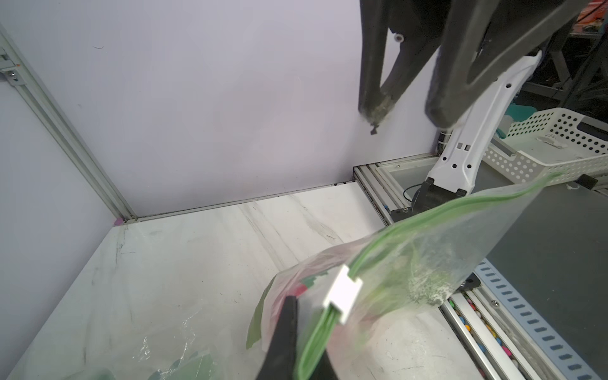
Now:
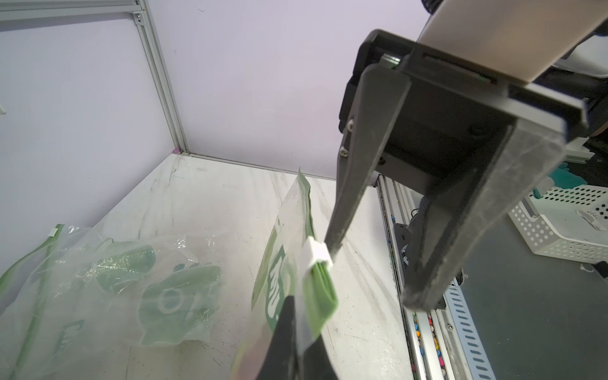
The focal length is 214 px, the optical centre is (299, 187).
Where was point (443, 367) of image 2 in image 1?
[512, 357]
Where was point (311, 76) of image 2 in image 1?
[253, 87]
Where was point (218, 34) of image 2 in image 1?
[128, 70]
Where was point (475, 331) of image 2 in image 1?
[520, 296]
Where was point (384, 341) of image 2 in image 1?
[440, 357]
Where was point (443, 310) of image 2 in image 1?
[479, 287]
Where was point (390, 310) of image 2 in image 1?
[429, 314]
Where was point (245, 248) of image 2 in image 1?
[237, 310]
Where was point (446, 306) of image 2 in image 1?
[480, 281]
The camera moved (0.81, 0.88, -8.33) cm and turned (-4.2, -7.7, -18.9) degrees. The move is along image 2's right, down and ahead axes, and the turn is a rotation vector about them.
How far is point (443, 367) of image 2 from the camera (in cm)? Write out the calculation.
Match in image 1: (512, 357)
Lens distortion: small, but non-square pixels can throw off triangulation
Estimated depth ≈ 37.2 cm
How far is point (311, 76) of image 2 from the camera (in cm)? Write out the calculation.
Match in image 1: (253, 87)
Lens distortion: small, but non-square pixels can throw off triangulation
Estimated depth ≈ 58.8 cm
